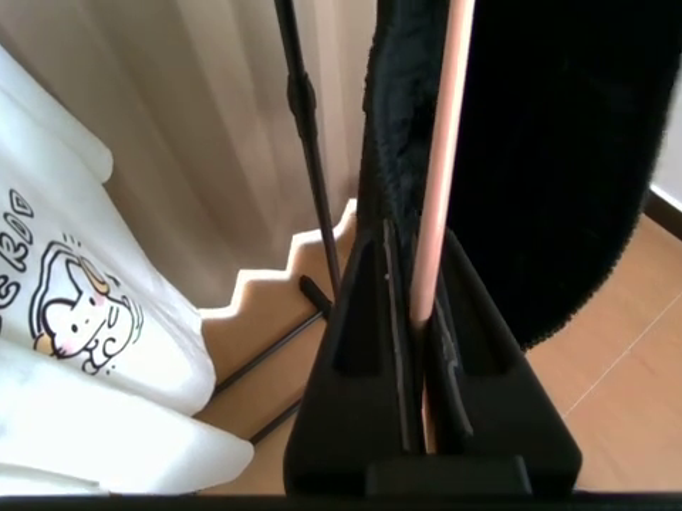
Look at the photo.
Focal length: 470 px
The surface at [101, 90] sits 68.5 cm from the camera.
The surface at [192, 361] sits 82.4 cm from the camera.
The surface at [253, 330] sits 127.2 cm from the camera.
